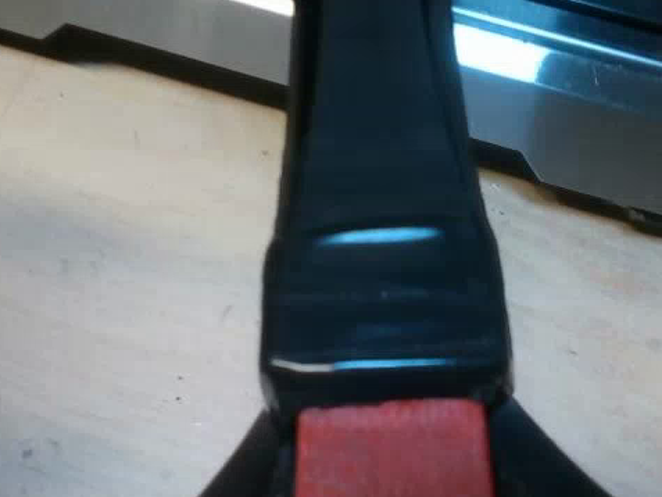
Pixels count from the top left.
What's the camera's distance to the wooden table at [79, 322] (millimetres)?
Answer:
258 millimetres.
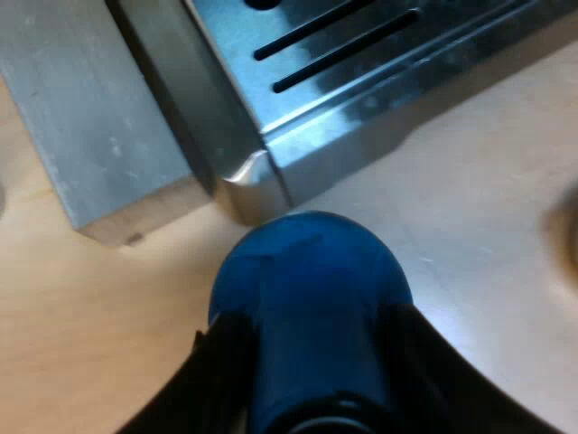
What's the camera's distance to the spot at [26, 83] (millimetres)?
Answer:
224 millimetres.
